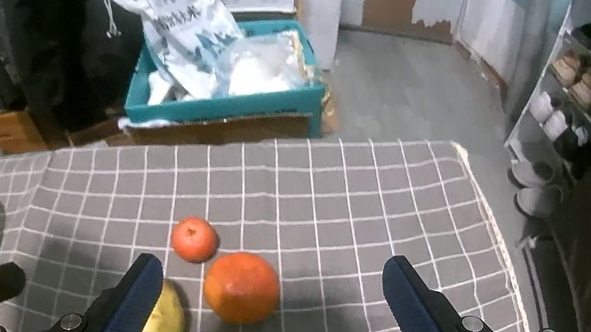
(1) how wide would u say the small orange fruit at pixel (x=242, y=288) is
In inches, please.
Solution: 2.5
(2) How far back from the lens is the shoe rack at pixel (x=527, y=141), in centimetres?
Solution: 87.5
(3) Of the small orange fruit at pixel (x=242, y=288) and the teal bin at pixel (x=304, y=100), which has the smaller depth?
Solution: small orange fruit
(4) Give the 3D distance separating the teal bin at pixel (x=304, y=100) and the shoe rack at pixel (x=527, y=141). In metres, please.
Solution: 0.978
